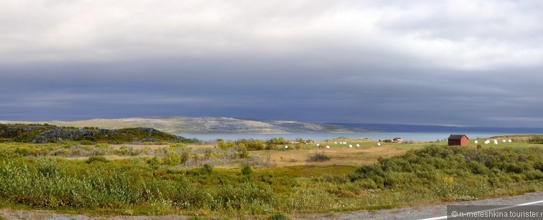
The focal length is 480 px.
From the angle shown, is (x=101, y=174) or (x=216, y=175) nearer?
(x=101, y=174)

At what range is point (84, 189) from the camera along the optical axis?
1521cm

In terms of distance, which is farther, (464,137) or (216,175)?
(464,137)

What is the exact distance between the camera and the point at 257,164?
148 ft

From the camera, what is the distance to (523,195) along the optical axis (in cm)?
1532

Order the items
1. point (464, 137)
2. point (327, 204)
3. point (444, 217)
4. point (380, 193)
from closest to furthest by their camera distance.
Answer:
point (444, 217) → point (327, 204) → point (380, 193) → point (464, 137)

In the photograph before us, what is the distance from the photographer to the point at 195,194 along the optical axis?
16.4 meters

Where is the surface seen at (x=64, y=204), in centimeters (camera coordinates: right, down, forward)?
(-593, 270, 1384)

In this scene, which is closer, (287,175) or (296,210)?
(296,210)

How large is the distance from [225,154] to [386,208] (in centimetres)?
4321

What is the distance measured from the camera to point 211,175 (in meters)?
31.4

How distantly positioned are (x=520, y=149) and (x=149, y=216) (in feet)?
118

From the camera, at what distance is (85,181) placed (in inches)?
677

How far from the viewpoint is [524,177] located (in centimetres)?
2520

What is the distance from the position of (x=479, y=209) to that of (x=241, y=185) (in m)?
13.8

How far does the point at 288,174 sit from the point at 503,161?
47.7ft

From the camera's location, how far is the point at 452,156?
3302cm

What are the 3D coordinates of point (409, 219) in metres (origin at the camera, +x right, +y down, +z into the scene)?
(2.99, 2.38, 10.44)

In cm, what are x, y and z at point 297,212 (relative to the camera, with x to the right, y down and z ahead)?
(64, 254, 1202)

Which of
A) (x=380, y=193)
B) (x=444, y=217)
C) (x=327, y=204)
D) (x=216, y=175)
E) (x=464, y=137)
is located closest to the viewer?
(x=444, y=217)

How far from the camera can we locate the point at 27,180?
1589cm

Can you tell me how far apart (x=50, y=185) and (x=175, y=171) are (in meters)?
18.6

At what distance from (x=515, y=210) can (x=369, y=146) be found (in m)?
57.3
